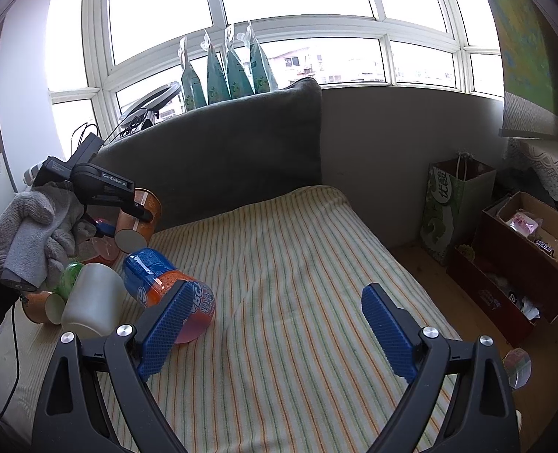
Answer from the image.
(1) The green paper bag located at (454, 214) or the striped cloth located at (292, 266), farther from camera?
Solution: green paper bag
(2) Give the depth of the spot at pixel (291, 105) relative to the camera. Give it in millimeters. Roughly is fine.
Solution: 362
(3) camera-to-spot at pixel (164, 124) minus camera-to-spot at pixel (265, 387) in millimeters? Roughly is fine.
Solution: 209
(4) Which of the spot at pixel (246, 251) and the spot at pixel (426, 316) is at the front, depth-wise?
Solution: spot at pixel (426, 316)
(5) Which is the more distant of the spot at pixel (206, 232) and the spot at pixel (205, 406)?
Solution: spot at pixel (206, 232)
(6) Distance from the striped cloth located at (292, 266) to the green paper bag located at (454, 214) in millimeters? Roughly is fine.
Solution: 432
